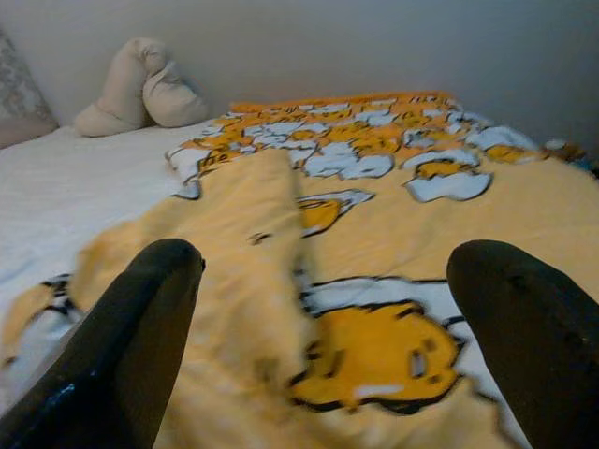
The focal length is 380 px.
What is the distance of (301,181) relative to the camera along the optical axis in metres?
0.675

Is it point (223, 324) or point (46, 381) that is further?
point (223, 324)

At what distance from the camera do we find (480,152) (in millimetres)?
694

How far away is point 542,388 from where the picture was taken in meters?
0.072

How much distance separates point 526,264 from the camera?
8.0 cm

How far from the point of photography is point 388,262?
0.409m

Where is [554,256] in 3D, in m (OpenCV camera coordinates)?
(0.259, 0.035, 0.388)

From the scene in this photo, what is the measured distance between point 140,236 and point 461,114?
0.920 metres

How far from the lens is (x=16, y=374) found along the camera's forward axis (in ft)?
1.124

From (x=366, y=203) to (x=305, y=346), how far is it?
31.3 centimetres

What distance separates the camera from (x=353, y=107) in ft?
4.136

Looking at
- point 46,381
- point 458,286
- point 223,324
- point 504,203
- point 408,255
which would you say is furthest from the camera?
point 504,203

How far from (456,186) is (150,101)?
3.744ft

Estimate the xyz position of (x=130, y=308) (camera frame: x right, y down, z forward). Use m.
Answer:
(-0.029, 0.015, 0.067)

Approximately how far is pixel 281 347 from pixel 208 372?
6.8cm

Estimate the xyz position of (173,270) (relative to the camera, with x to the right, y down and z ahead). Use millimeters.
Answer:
(-27, 10, 83)

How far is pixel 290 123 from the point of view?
1.161 m

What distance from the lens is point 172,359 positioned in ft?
0.268

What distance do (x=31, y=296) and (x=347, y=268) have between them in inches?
13.22

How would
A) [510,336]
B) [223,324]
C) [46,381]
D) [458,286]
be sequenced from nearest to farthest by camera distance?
[46,381], [510,336], [458,286], [223,324]

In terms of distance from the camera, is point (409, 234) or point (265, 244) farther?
point (409, 234)

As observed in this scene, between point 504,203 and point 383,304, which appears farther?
point 504,203

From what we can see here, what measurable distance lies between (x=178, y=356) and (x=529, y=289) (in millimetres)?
74
